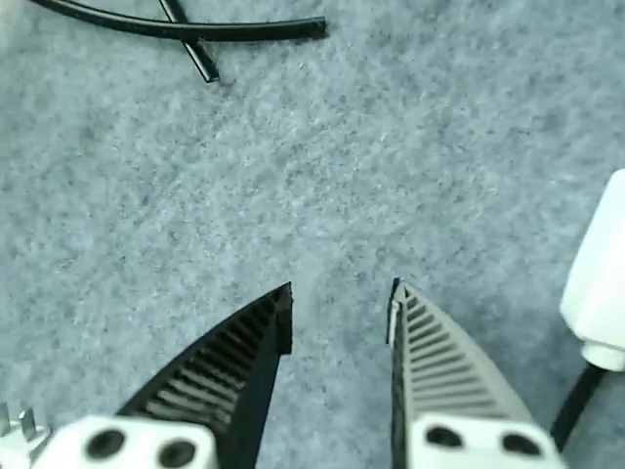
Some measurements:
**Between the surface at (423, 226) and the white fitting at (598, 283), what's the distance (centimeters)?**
Approximately 5.0 centimeters

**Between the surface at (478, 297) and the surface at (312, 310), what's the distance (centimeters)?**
Approximately 5.6 centimeters

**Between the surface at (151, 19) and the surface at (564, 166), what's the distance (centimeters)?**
Approximately 13.3 centimeters

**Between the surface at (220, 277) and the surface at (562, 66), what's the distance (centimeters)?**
Approximately 12.7 centimeters

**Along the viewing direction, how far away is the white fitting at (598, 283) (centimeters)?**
Approximately 12.1 centimeters

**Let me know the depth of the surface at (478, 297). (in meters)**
Approximately 0.146 meters

